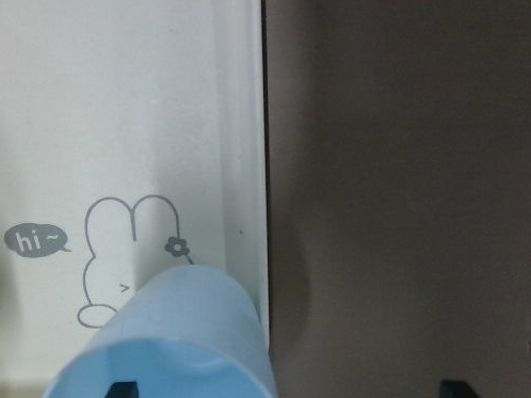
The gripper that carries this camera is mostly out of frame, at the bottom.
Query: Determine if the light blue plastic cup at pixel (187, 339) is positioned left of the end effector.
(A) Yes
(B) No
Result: A
